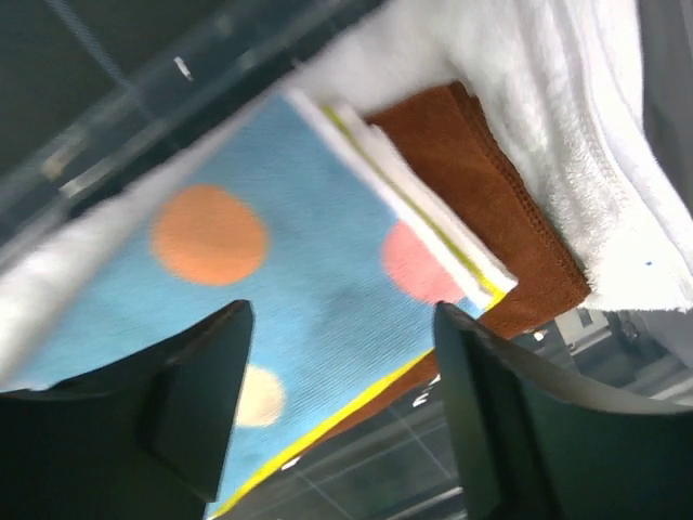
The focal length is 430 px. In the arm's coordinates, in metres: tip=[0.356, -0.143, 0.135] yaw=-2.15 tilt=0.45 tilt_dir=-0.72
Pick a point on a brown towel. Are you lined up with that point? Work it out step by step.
Brown towel: pixel (439, 130)
Where the gripper would land: (335, 261)
Offset right in the image ≈ 0.045 m
Offset up in the image ≈ 0.054 m
Image right, in the arm's axes = (cos(yaw), sin(yaw)) = (cos(-2.15), sin(-2.15)) = (-0.547, -0.837)
Image up, in the arm's axes = (-sin(yaw), cos(yaw)) = (0.837, -0.547)
Move = offset right × image right + offset up × image up = 0.045 × (-0.547, -0.837) + 0.054 × (0.837, -0.547) = (0.021, -0.067) m
Target = tip + move = (0.356, -0.143) + (0.021, -0.067) = (0.377, -0.210) m
Length of the move = √(0.021² + (-0.067)²) = 0.070 m
Lined up (within 0.02 m)? 0.070 ≥ 0.02, so no
